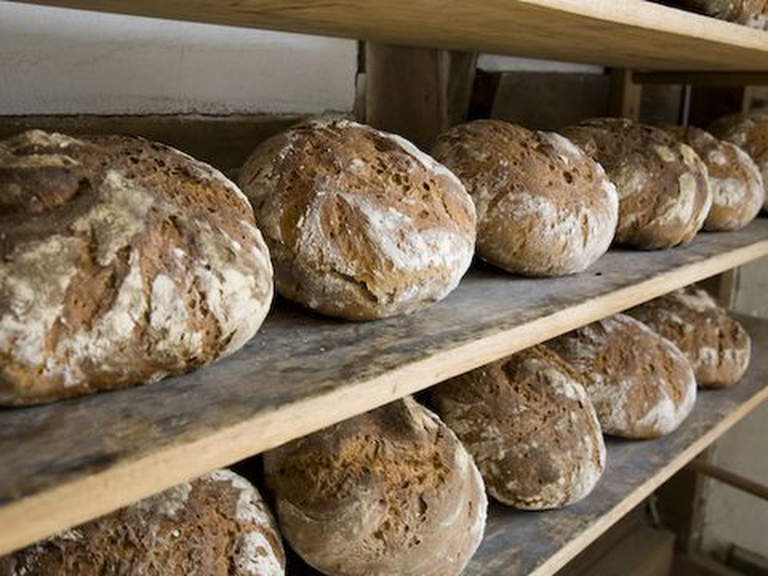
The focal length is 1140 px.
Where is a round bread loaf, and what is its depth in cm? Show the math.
Position in the image: (359, 220)
Edges: (247, 162), (463, 272)
Size in the image = √((463 - 247)² + (272 - 162)²) = 242 px
True size ≈ 25.3 cm
Distance from the camera = focal length × true size / size in the image = 1140 × 25.3 / 242 = 119.2 cm
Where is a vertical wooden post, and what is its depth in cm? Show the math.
Position in the image: (416, 90)
Edges: (365, 88), (471, 92)
Size in the image = √((471 - 365)² + (92 - 88)²) = 106 px
True size ≈ 15.8 cm
Distance from the camera = focal length × true size / size in the image = 1140 × 15.8 / 106 = 169.9 cm
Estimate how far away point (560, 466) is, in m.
1.421
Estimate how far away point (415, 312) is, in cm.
124.4
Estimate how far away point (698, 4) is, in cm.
160.3
